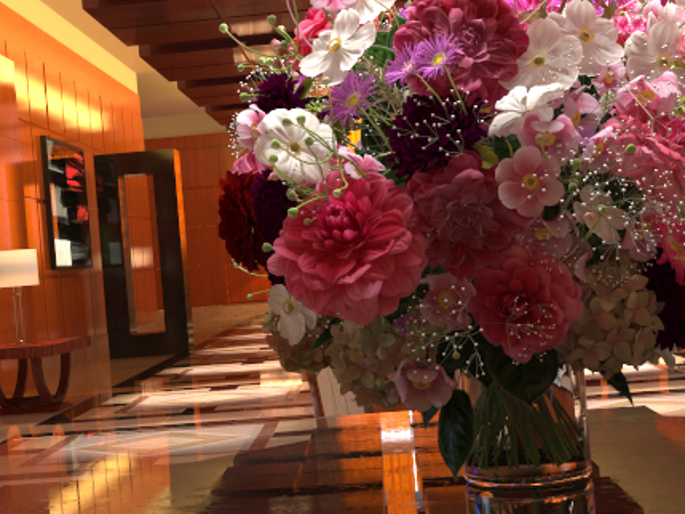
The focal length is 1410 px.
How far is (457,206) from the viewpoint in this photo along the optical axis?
53.6 inches

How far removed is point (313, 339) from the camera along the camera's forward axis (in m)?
1.66

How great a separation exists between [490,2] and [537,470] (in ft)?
1.65

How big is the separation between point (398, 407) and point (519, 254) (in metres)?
4.10

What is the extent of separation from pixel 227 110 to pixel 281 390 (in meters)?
9.99

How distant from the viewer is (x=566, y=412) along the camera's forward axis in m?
1.55

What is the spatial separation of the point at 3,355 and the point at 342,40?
9.47 m

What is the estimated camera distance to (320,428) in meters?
2.22

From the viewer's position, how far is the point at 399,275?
1.34 m

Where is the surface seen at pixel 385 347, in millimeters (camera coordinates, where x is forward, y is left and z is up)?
(1424, -43, -91)

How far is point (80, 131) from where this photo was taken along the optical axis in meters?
17.3

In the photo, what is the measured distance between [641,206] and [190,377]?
1203 cm

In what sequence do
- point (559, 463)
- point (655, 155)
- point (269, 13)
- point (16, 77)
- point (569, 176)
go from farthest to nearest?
point (16, 77), point (269, 13), point (559, 463), point (569, 176), point (655, 155)

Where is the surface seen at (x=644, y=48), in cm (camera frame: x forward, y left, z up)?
(144, -30, 21)

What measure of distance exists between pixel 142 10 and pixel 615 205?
11138mm

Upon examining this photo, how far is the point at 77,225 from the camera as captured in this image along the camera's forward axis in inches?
645

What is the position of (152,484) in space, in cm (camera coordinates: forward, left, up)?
(176, 24, -29)

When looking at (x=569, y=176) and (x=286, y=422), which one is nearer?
(x=569, y=176)

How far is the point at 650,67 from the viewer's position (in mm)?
1432

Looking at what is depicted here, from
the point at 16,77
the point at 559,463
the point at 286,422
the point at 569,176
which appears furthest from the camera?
the point at 16,77

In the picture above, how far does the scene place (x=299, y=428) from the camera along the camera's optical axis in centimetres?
224

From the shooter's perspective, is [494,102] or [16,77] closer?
[494,102]

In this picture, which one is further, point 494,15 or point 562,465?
point 562,465
